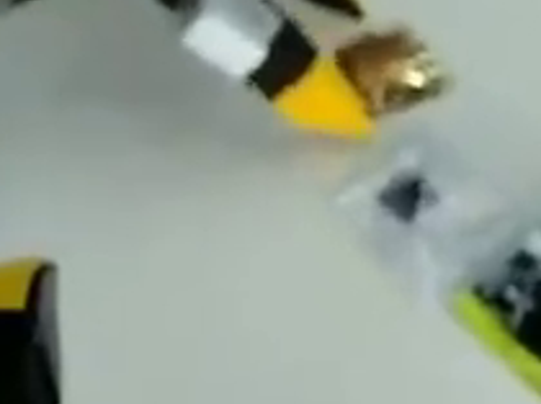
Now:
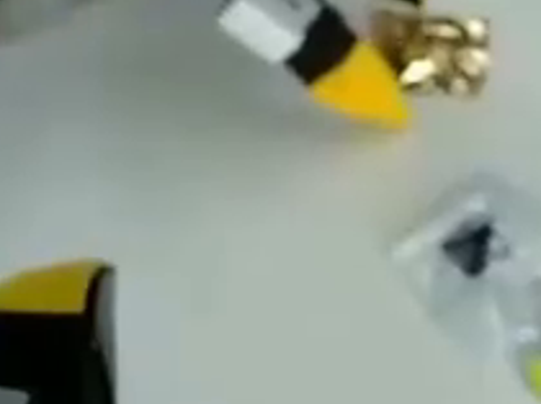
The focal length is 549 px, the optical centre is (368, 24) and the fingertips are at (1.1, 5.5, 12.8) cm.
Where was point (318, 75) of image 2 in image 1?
[280, 89]
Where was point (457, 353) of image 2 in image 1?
[390, 293]
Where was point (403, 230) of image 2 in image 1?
[343, 181]
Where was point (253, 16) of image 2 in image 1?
[218, 30]
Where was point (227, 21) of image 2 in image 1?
[192, 37]
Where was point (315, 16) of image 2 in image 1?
[278, 29]
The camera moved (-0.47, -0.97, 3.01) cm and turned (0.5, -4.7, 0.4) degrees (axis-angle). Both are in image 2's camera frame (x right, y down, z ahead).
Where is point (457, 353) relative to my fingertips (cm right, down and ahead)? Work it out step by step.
Same point in image 1: (390, 293)
Lens distortion: too large to triangulate
Depth ≈ 16.5 cm
Right of the camera ≈ 3.1 cm
Down from the camera ≈ 11.5 cm
Offset = (right, down, depth) - fingertips = (3.1, 11.5, 16.5) - (1.1, 5.5, 12.8) = (2.0, 6.0, 3.7) cm
Between the fingers? no
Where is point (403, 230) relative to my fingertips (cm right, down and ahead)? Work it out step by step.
Same point in image 1: (343, 181)
Lens distortion: too large to triangulate
Depth ≈ 21.0 cm
Right of the camera ≈ 1.4 cm
Down from the camera ≈ 8.3 cm
Offset = (right, down, depth) - fingertips = (1.4, 8.3, 21.0) - (1.1, 5.5, 12.8) = (0.3, 2.8, 8.2) cm
Between the fingers? no
